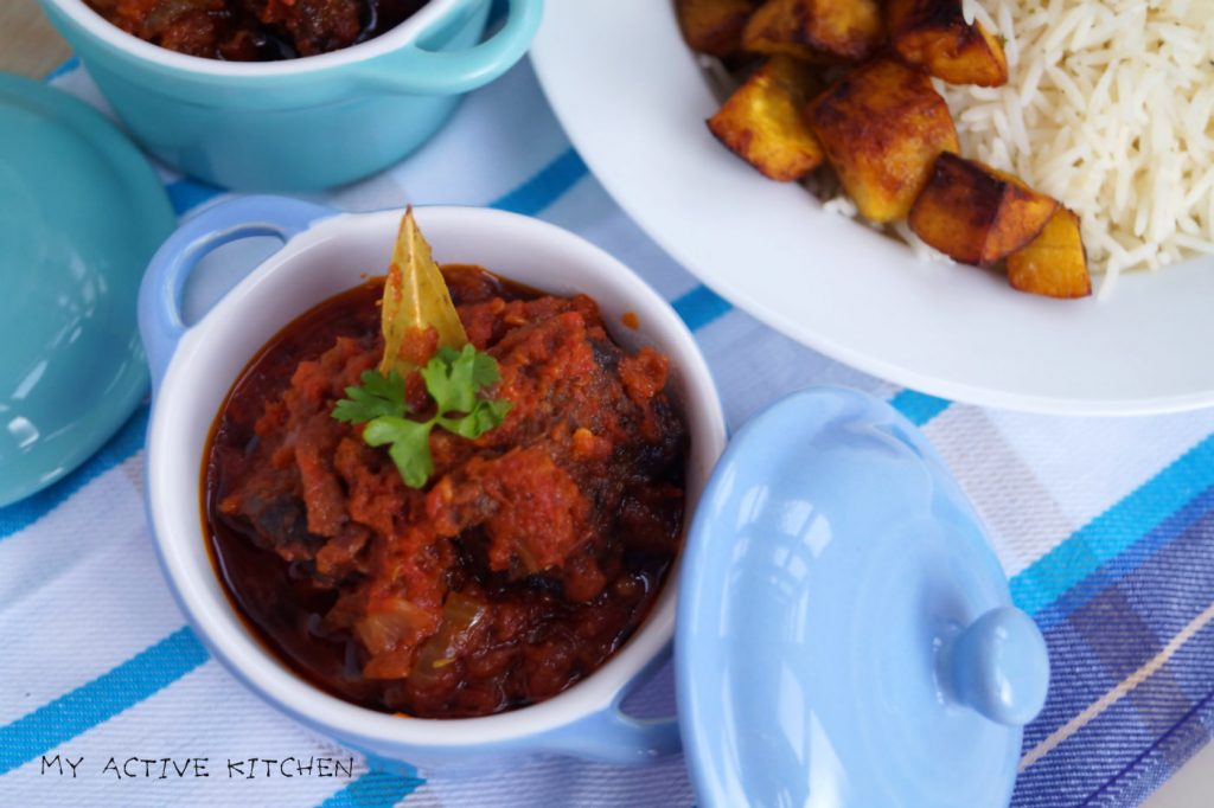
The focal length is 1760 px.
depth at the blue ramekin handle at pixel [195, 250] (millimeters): 329
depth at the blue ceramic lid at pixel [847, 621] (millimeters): 311
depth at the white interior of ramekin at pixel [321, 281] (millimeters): 342
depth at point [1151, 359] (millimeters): 370
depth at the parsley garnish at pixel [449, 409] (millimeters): 307
